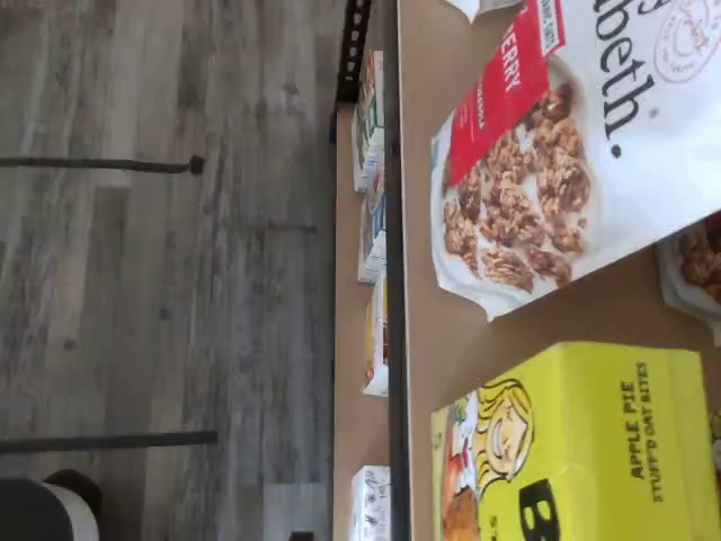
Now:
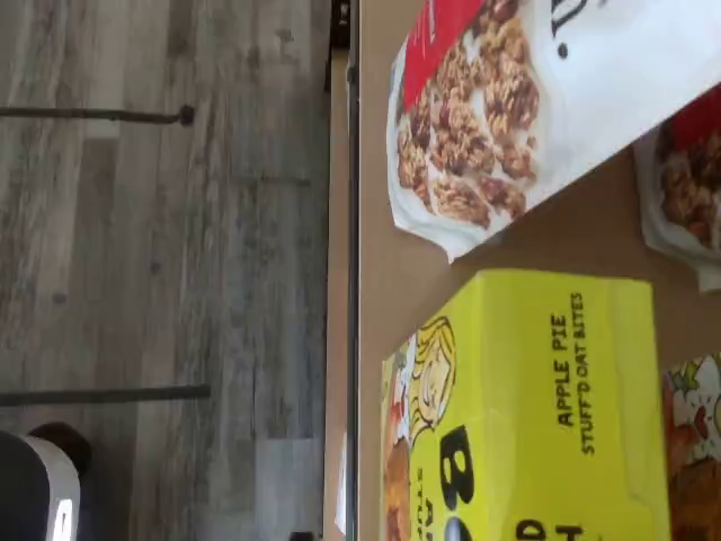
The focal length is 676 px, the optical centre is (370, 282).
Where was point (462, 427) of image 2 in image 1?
[545, 480]
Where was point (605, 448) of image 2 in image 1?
[672, 497]
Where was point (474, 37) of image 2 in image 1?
[527, 130]
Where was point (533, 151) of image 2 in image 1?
[583, 230]
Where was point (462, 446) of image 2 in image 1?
[546, 497]
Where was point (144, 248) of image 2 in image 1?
[154, 294]
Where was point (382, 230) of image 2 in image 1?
[426, 291]
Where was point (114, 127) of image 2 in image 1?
[125, 177]
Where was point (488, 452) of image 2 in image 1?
[574, 502]
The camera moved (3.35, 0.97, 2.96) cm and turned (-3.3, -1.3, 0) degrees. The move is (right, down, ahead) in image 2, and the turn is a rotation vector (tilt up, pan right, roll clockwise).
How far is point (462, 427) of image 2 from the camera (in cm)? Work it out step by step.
Match in image 1: (545, 480)
Lens distortion: small
Without the rotation = (545, 480) rotated by (3.3, 1.3, 0) degrees = (559, 439)
Shift in x = 559 - 462 = 97 px
Pixels from centre = 559 - 370 = 189 px
Depth = (focal length × move right - pixels from centre × move ahead) / shift = (676 × 3.35 - 189 × 2.96) / 97 = (2264.6 - 559.44) / 97 = 1705.16 / 97 = 17.6 cm
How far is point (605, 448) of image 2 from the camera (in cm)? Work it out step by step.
Match in image 1: (672, 497)
Lens distortion: small
Without the rotation = (672, 497) rotated by (3.3, 1.3, 0) degrees = (685, 457)
Shift in x = 685 - 605 = 80 px
Pixels from centre = 685 - 370 = 315 px
Depth = (focal length × move right - pixels from centre × move ahead) / shift = (676 × 3.35 - 315 × 2.96) / 80 = (2264.6 - 932.4) / 80 = 1332.2 / 80 = 16.7 cm
